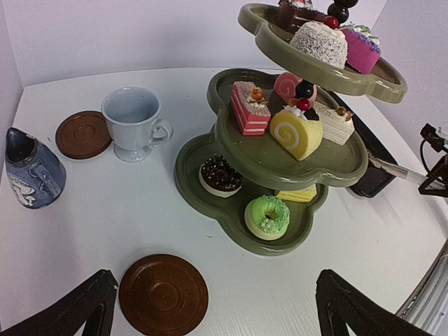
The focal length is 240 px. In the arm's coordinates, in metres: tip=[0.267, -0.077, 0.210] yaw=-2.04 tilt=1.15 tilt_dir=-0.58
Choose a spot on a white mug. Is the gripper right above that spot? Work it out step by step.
White mug: pixel (131, 108)
Spot straight below the gripper: (177, 313)
Offset right in the image ≈ -0.106 m
Offset up in the image ≈ 0.270 m
Image right, in the arm's axes = (cos(yaw), sin(yaw)) = (cos(-2.04), sin(-2.04)) = (-0.452, -0.892)
Image up, in the arm's axes = (-sin(yaw), cos(yaw)) = (0.892, -0.452)
Move = offset right × image right + offset up × image up = -0.106 × (-0.452, -0.892) + 0.270 × (0.892, -0.452) = (0.289, -0.027) m
Goal = tip + move = (0.267, -0.077) + (0.289, -0.027) = (0.556, -0.104) m
Length of the move = √(0.289² + (-0.027)²) = 0.290 m
Lined up (within 0.02 m)? 0.290 ≥ 0.02, so no
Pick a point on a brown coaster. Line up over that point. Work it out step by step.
Brown coaster: pixel (82, 136)
Spot straight below the gripper: (177, 313)
Offset right in the image ≈ -0.194 m
Offset up in the image ≈ 0.252 m
Image right, in the arm's axes = (cos(yaw), sin(yaw)) = (cos(-2.04), sin(-2.04)) = (-0.452, -0.892)
Image up, in the arm's axes = (-sin(yaw), cos(yaw)) = (0.892, -0.452)
Move = offset right × image right + offset up × image up = -0.194 × (-0.452, -0.892) + 0.252 × (0.892, -0.452) = (0.312, 0.059) m
Goal = tip + move = (0.267, -0.077) + (0.312, 0.059) = (0.579, -0.018) m
Length of the move = √(0.312² + 0.059²) = 0.318 m
Lined up before the move (within 0.02 m)? 0.318 ≥ 0.02, so no
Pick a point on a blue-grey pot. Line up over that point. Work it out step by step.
Blue-grey pot: pixel (36, 174)
Spot straight below the gripper: (177, 313)
Offset right in the image ≈ -0.205 m
Offset up in the image ≈ 0.127 m
Image right, in the arm's axes = (cos(yaw), sin(yaw)) = (cos(-2.04), sin(-2.04)) = (-0.452, -0.892)
Image up, in the arm's axes = (-sin(yaw), cos(yaw)) = (0.892, -0.452)
Move = offset right × image right + offset up × image up = -0.205 × (-0.452, -0.892) + 0.127 × (0.892, -0.452) = (0.206, 0.125) m
Goal = tip + move = (0.267, -0.077) + (0.206, 0.125) = (0.473, 0.048) m
Length of the move = √(0.206² + 0.125²) = 0.241 m
Lined up before the move (within 0.02 m)? 0.241 ≥ 0.02, so no
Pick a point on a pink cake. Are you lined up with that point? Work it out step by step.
Pink cake: pixel (253, 115)
Spot straight below the gripper: (177, 313)
Offset right in the image ≈ 0.050 m
Offset up in the image ≈ 0.184 m
Image right, in the arm's axes = (cos(yaw), sin(yaw)) = (cos(-2.04), sin(-2.04)) = (-0.452, -0.892)
Image up, in the arm's axes = (-sin(yaw), cos(yaw)) = (0.892, -0.452)
Move = offset right × image right + offset up × image up = 0.050 × (-0.452, -0.892) + 0.184 × (0.892, -0.452) = (0.142, -0.128) m
Goal = tip + move = (0.267, -0.077) + (0.142, -0.128) = (0.409, -0.205) m
Length of the move = √(0.142² + (-0.128)²) = 0.191 m
Lined up (within 0.02 m)? 0.191 ≥ 0.02, so no
